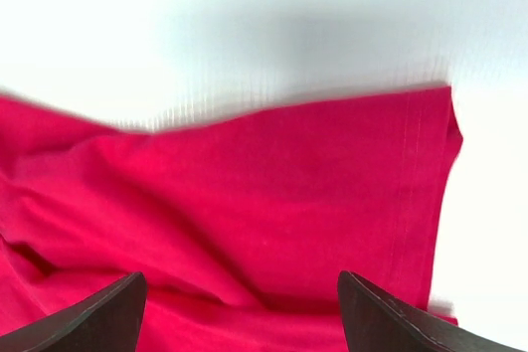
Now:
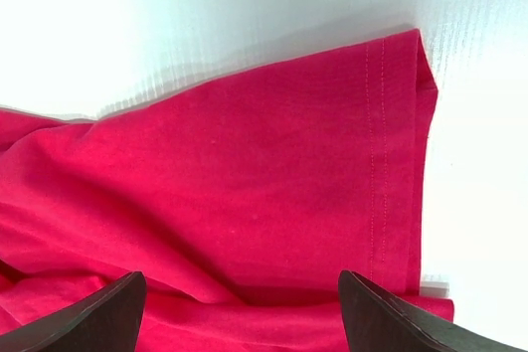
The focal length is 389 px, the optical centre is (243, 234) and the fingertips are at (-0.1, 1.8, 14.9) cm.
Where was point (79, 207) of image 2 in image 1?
[127, 208]
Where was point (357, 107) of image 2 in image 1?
[394, 144]
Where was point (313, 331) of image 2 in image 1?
[328, 339]
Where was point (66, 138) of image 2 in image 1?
[125, 145]
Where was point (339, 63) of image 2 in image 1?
[384, 106]
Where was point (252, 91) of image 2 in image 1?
[305, 122]
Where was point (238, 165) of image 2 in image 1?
[281, 184]
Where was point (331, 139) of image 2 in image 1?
[368, 169]
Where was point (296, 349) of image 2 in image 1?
out of view
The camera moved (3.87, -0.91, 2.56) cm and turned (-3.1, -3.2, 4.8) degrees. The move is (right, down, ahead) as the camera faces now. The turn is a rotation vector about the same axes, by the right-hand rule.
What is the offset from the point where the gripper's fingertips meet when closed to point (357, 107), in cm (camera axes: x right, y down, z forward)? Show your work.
Same point in image 1: (394, 144)
Lens distortion: small
With the camera's turn undone = (394, 144) rotated by (3.1, 3.2, -4.8) degrees = (413, 105)
Shift in x = 413 − 357 = 56 px
Pixels from centre = 413 − 243 = 170 px
Depth = (focal length × move right − pixels from centre × move ahead) ÷ shift = (389 × 3.87 − 170 × 2.56) ÷ 56 = (1505.43 − 435.2) ÷ 56 = 1070.23 ÷ 56 = 19.1 cm
Right of the camera = (x − centre x) × depth ÷ focal length = (357 − 243) × 19.1 ÷ 389 = 5.6 cm
Down from the camera = (y − centre y) × depth ÷ focal length = (107 − 234) × 19.1 ÷ 389 = -6.2 cm
Offset = (right, down, depth) − fingertips = (5.6, -6.2, 19.1) − (-0.1, 1.8, 14.9) = (5.7, -8.0, 4.2) cm
Between the fingers? no
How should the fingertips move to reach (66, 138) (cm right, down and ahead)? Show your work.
Same point in image 1: (125, 145)
Lens distortion: small
With the camera's turn undone = (125, 145) rotated by (3.1, 3.2, -4.8) degrees = (139, 133)
Shift in x = 139 − 66 = 73 px
Pixels from centre = 139 − 243 = -104 px
Depth = (focal length × move right − pixels from centre × move ahead) ÷ shift = (389 × 3.87 − (-104) × 2.56) ÷ 73 = (1505.43 − (-266.24)) ÷ 73 = 1771.67 ÷ 73 = 24.3 cm
Right of the camera = (x − centre x) × depth ÷ focal length = (66 − 243) × 24.3 ÷ 389 = -11.1 cm
Down from the camera = (y − centre y) × depth ÷ focal length = (138 − 234) × 24.3 ÷ 389 = -6.0 cm
Offset = (right, down, depth) − fingertips = (-11.1, -6.0, 24.3) − (-0.1, 1.8, 14.9) = (-11.0, -7.8, 9.4) cm
Between the fingers? no
